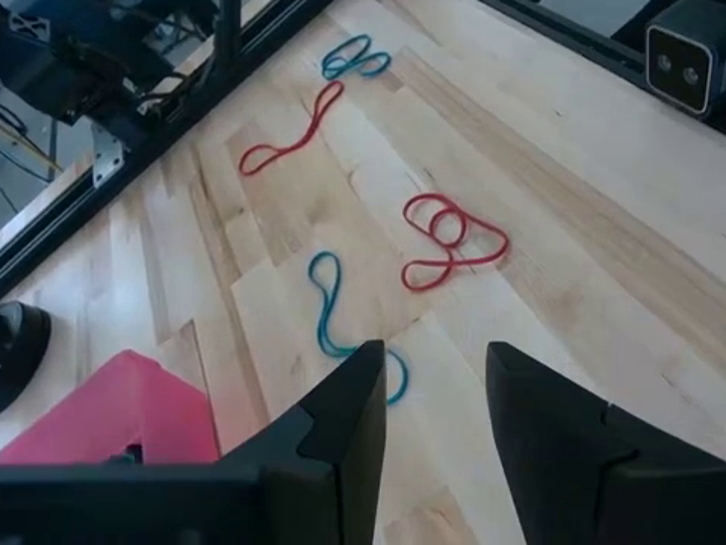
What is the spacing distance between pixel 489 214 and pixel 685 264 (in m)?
0.116

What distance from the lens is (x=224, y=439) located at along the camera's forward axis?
343 mm

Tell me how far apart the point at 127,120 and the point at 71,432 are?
0.380 meters

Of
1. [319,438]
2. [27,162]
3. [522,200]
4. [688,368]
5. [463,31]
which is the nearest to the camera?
[319,438]

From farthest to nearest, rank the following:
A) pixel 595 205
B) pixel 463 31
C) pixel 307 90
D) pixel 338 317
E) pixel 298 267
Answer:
pixel 307 90, pixel 463 31, pixel 298 267, pixel 338 317, pixel 595 205

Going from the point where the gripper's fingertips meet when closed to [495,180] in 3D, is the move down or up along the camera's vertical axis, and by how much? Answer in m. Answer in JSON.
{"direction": "up", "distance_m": 0.081}

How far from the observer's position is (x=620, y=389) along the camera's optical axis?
0.732 feet

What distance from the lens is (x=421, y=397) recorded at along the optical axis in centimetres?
27.8

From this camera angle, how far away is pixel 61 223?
626 mm

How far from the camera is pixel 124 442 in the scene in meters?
0.390

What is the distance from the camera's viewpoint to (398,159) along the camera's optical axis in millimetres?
381

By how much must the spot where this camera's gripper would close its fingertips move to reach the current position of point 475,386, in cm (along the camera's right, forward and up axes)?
(4.5, 15.5, -4.2)

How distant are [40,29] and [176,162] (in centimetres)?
17.2

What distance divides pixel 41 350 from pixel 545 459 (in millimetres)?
586

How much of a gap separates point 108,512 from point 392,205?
1.096ft

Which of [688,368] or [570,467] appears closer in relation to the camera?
[570,467]

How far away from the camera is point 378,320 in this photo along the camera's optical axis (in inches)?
12.57

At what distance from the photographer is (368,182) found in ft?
1.272

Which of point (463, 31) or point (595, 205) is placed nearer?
point (595, 205)

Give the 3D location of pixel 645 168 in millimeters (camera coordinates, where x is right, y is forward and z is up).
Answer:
(160, 268, 59)

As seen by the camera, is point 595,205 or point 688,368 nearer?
point 688,368

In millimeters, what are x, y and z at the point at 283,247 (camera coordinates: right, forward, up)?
(-64, 405, 20)

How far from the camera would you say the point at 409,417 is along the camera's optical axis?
276 mm

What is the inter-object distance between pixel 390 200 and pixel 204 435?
21.0 cm

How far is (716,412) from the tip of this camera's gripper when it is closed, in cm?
16.7

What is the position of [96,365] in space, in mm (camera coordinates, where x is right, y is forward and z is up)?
(-249, 471, -87)

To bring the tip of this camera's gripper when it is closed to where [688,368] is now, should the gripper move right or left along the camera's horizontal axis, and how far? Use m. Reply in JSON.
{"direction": "right", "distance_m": 0.131}
